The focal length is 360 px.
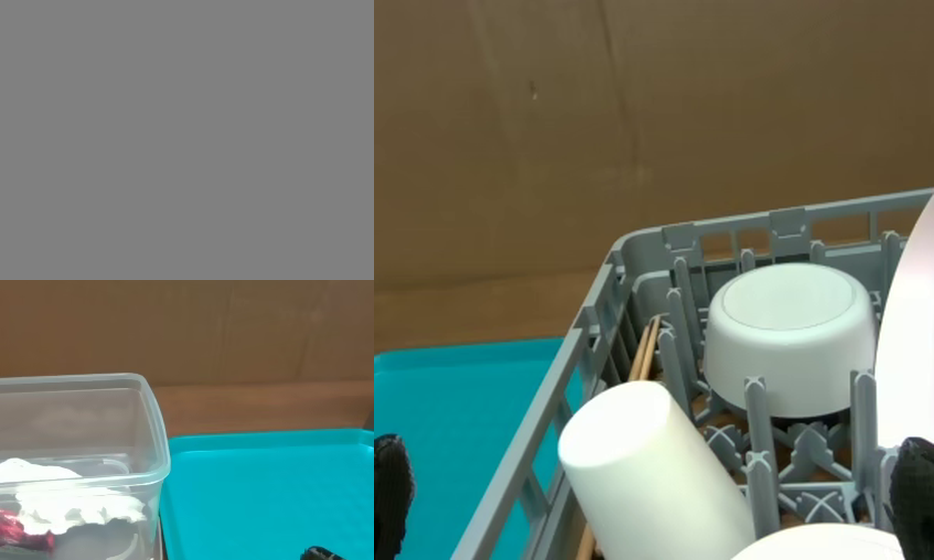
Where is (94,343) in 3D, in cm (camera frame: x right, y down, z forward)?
(-15.3, -12.7, 58.0)

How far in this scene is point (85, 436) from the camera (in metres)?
0.399

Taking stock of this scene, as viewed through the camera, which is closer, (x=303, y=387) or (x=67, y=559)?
(x=67, y=559)

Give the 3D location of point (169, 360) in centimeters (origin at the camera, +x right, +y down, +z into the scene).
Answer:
(-3.2, -10.2, 61.7)

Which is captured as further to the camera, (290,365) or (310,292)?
(290,365)

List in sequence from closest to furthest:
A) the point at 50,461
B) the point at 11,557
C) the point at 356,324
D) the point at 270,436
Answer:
1. the point at 11,557
2. the point at 50,461
3. the point at 270,436
4. the point at 356,324

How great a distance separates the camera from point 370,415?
538 mm

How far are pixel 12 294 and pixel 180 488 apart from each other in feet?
1.308

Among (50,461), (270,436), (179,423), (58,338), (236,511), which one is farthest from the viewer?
(58,338)

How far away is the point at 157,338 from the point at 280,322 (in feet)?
0.669

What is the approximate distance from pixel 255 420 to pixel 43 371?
0.356 metres

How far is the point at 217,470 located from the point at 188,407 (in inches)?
6.79

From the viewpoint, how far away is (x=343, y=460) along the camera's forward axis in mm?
452

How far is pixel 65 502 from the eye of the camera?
0.763 ft

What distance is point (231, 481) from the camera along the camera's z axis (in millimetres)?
401

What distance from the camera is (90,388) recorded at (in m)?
0.370

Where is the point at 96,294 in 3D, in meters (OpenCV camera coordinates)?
(-0.140, -0.193, 0.545)

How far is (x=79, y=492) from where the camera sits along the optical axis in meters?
0.222

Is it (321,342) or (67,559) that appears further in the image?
(321,342)

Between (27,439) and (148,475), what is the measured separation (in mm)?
222

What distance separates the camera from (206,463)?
0.427 metres

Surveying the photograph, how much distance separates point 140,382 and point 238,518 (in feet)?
0.538

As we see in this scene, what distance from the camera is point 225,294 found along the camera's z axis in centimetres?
58.2
